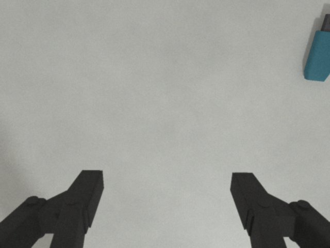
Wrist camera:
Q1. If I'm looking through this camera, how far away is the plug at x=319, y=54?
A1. Maybe 209 millimetres.

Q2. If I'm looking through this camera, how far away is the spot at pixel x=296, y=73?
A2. Maybe 223 millimetres.

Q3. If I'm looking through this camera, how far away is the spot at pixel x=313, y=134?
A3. Maybe 244 millimetres.

